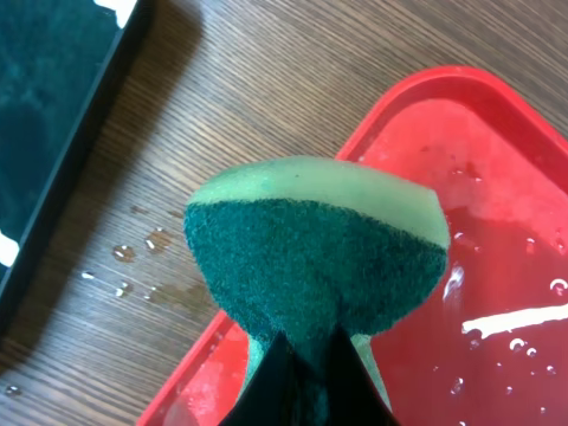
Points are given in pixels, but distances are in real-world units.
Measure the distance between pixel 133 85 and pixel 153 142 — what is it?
28mm

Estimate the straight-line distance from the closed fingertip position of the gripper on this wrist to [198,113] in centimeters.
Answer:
14.1

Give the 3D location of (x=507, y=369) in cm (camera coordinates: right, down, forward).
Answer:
(14.2, 10.0, 23.2)

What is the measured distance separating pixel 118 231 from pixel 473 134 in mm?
196

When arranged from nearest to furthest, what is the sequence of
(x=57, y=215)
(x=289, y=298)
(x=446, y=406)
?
(x=289, y=298) → (x=57, y=215) → (x=446, y=406)

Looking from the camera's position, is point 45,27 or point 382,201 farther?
point 45,27

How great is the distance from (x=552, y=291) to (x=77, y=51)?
288 millimetres

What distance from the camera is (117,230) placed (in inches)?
8.25

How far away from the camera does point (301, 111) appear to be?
0.646 feet

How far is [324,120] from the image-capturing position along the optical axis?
198mm

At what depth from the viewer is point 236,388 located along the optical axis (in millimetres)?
232

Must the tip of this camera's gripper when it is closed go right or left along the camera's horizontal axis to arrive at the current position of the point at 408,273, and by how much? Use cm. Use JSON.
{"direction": "right", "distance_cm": 2.3}

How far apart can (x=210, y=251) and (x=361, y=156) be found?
0.420 ft

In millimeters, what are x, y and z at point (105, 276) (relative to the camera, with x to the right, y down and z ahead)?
(-96, 34, 216)

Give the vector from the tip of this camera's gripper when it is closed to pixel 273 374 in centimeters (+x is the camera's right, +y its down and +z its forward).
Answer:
(-0.9, -0.5, -2.5)

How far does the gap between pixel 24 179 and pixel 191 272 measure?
0.093 meters

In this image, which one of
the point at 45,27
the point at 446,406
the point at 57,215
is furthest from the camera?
the point at 446,406

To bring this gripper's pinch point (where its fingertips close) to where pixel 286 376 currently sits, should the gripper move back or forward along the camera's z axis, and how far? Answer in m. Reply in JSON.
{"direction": "back", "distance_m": 0.025}

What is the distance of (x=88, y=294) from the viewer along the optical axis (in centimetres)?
21.8

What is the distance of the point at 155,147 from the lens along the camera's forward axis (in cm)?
20.0

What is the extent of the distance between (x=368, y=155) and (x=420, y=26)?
0.069 m

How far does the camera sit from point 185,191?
0.674 ft

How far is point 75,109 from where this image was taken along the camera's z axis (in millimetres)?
192

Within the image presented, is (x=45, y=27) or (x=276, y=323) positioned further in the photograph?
(x=45, y=27)

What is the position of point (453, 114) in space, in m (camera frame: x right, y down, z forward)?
(0.089, -0.052, 0.195)

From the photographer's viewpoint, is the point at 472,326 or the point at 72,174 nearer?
the point at 72,174

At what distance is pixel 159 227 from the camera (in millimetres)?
210
